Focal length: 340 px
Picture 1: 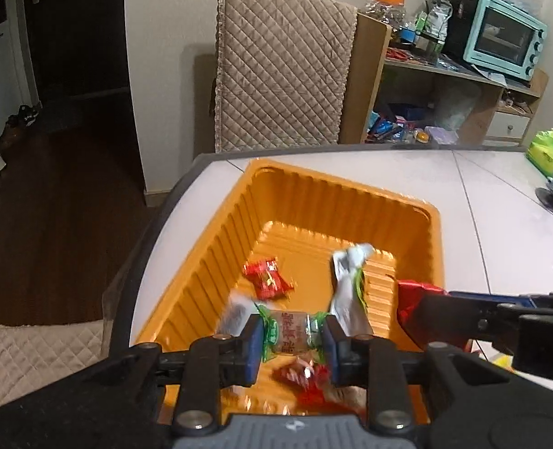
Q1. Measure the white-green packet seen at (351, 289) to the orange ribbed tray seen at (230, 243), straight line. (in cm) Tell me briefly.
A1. Roughly 12.0 centimetres.

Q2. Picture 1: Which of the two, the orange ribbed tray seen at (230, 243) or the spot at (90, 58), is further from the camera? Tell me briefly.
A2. The more distant is the spot at (90, 58).

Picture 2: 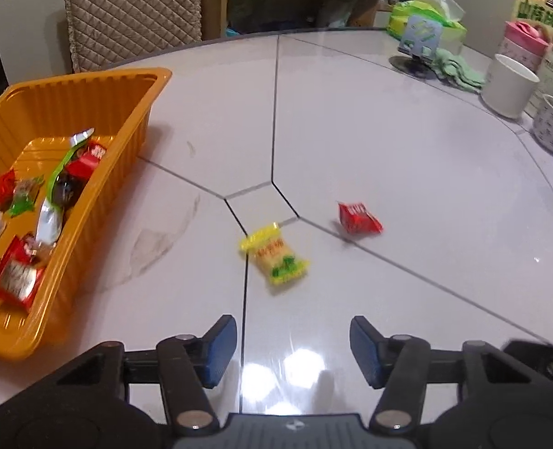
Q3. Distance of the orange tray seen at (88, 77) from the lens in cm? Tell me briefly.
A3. 28.2 centimetres from the camera.

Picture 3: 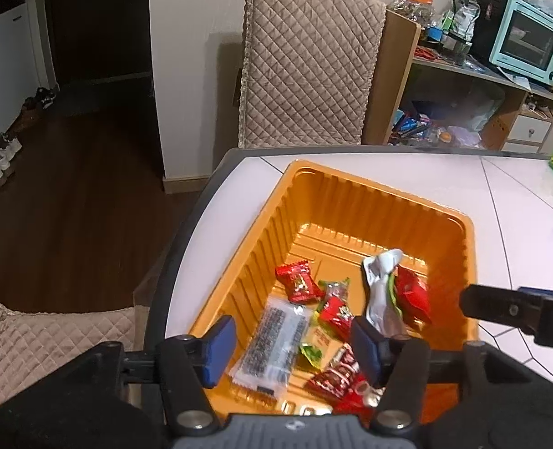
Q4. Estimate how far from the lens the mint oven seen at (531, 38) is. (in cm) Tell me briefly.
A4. Maybe 91.2 centimetres.

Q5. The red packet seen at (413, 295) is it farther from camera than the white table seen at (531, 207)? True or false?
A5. false

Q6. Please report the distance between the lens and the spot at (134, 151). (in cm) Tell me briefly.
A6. Roughly 171.6 centimetres from the viewpoint.

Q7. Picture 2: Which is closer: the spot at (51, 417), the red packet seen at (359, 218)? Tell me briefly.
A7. That would be the spot at (51, 417).

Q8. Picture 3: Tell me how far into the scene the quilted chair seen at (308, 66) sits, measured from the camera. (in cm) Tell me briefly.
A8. Roughly 97.4 centimetres from the viewpoint.

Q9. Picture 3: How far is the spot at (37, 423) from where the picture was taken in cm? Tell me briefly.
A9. The spot at (37, 423) sits about 4.7 centimetres away.

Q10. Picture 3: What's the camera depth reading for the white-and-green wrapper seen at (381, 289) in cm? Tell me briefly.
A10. Somewhere near 31.0 centimetres.

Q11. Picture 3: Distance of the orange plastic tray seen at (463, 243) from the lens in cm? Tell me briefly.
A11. Maybe 31.4 centimetres.

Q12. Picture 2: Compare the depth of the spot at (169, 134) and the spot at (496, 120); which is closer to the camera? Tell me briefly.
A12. It's the spot at (169, 134).

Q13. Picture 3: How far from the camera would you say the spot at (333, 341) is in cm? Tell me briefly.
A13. 29.4 centimetres, roughly.

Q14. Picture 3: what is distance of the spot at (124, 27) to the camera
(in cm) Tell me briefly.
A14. 204.4 centimetres.

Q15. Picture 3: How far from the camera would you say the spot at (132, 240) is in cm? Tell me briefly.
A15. 130.2 centimetres or so.

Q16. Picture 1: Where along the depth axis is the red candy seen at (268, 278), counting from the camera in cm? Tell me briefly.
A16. Its depth is about 31.8 centimetres.

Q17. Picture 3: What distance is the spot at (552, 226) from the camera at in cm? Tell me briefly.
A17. I'd estimate 45.6 centimetres.

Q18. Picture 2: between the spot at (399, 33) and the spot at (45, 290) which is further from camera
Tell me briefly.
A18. The farther one is the spot at (399, 33).

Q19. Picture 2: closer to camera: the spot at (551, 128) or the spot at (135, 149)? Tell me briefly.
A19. Should be the spot at (135, 149).

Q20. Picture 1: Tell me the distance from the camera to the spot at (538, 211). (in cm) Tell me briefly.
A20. Roughly 48.9 centimetres.

